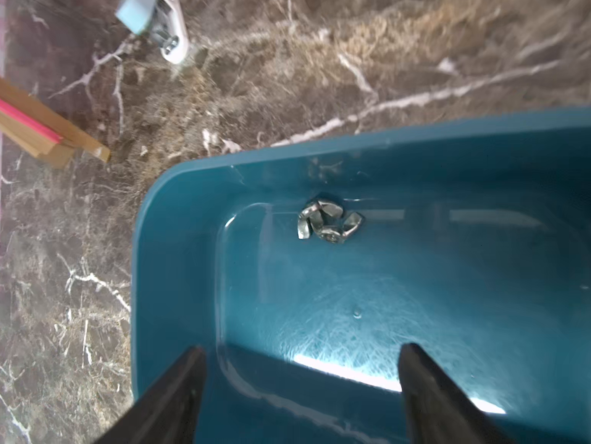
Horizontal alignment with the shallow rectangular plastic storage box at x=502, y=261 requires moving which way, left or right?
Right, no doubt.
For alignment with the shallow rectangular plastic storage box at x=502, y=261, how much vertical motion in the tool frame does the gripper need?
Should be 1.2 cm up.
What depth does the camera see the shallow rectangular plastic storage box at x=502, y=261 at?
Maybe 12.8 cm.
